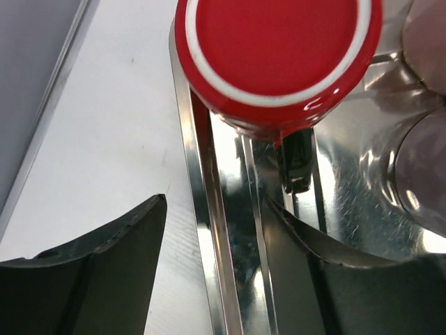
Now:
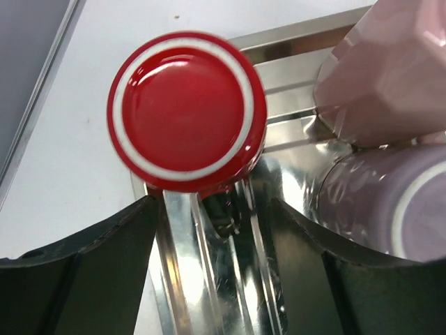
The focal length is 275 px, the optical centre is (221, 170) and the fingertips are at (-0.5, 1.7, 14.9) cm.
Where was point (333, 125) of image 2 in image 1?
[424, 70]
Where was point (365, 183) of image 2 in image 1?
out of view
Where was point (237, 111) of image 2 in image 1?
[347, 20]
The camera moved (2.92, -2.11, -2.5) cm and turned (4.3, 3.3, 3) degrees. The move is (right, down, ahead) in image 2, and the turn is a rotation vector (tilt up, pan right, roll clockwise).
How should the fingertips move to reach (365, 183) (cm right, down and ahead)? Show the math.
Match in image 1: out of view, so can't triangulate
Estimated depth ≈ 14.7 cm
Right of the camera = (x − centre x) × depth ÷ focal length = (365 − 221) × 14.7 ÷ 275 = 7.7 cm
Down from the camera = (y − centre y) × depth ÷ focal length = (183 − 170) × 14.7 ÷ 275 = 0.7 cm
From the fingertips = (right, down, depth) − fingertips = (7.7, 0.7, 14.7) − (-0.5, 1.7, 14.9) = (8.2, -1.0, -0.2) cm
Is that point where the fingertips would close? no
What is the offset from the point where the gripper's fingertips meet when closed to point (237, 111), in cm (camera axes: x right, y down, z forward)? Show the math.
Match in image 1: (347, 20)
Lens distortion: small
Corrected for the turn = (347, 20) rotated by (-4.3, -3.3, -3) degrees = (317, 43)
Parallax in x = 317 − 237 = 80 px
Pixels from centre = 317 − 221 = 96 px
Depth = (focal length × move right − pixels from centre × move ahead) ÷ parallax = (275 × 2.92 − 96 × (-2.5)) ÷ 80 = (803 − (-240)) ÷ 80 = 1043 ÷ 80 = 13.0 cm
Right of the camera = (x − centre x) × depth ÷ focal length = (237 − 221) × 13.0 ÷ 275 = 0.8 cm
Down from the camera = (y − centre y) × depth ÷ focal length = (111 − 170) × 13.0 ÷ 275 = -2.8 cm
From the fingertips = (right, down, depth) − fingertips = (0.8, -2.8, 13.0) − (-0.5, 1.7, 14.9) = (1.3, -4.5, -1.9) cm
Is that point where the fingertips would close? no
